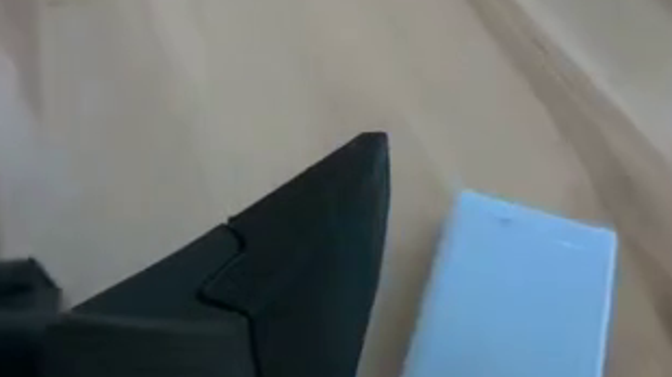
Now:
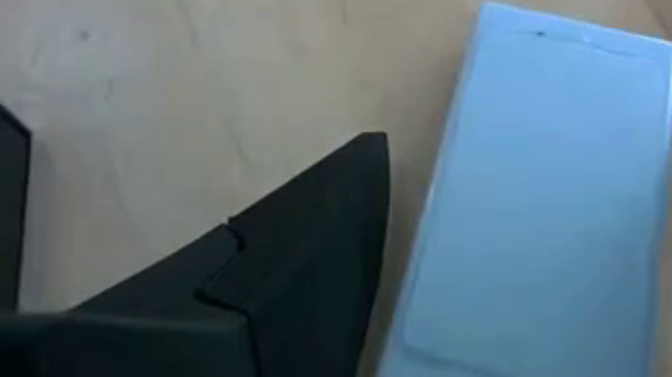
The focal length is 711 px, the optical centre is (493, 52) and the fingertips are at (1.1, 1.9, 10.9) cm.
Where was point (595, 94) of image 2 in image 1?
[548, 278]
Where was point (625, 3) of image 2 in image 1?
[576, 190]
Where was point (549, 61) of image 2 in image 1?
[513, 243]
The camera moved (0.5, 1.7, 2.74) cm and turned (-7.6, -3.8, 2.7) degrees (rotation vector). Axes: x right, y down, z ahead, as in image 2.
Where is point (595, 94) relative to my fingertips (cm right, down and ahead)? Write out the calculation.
In image 1: (548, 278)
Lens distortion: small
Without the rotation = (548, 278) rotated by (7.6, 3.8, -2.7) degrees = (601, 175)
Parallax in y = 175 - 94 = 81 px
Pixels from centre = 175 - 52 = 123 px
Depth = (focal length × move down - pixels from centre × move ahead) / parallax = (711 × 1.7 - 123 × 2.74) / 81 = (1208.7 - 337.02) / 81 = 871.68 / 81 = 10.8 cm
Right of the camera = (x - centre x) × depth / focal length = (595 - 493) × 10.8 / 711 = 1.5 cm
Down from the camera = (y - centre y) × depth / focal length = (94 - 52) × 10.8 / 711 = 0.6 cm
Offset = (right, down, depth) - fingertips = (1.5, 0.6, 10.8) - (1.1, 1.9, 10.9) = (0.4, -1.3, -0.1) cm
Between the fingers? maybe
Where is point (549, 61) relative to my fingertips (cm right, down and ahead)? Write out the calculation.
In image 1: (513, 243)
Lens distortion: small
Without the rotation = (513, 243) rotated by (7.6, 3.8, -2.7) degrees = (566, 143)
Parallax in y = 143 - 61 = 82 px
Pixels from centre = 143 - 52 = 91 px
Depth = (focal length × move down - pixels from centre × move ahead) / parallax = (711 × 1.7 - 91 × 2.74) / 82 = (1208.7 - 249.34) / 82 = 959.36 / 82 = 11.7 cm
Right of the camera = (x - centre x) × depth / focal length = (549 - 493) × 11.7 / 711 = 0.9 cm
Down from the camera = (y - centre y) × depth / focal length = (61 - 52) × 11.7 / 711 = 0.1 cm
Offset = (right, down, depth) - fingertips = (0.9, 0.1, 11.7) - (1.1, 1.9, 10.9) = (-0.2, -1.8, 0.8) cm
Between the fingers? maybe
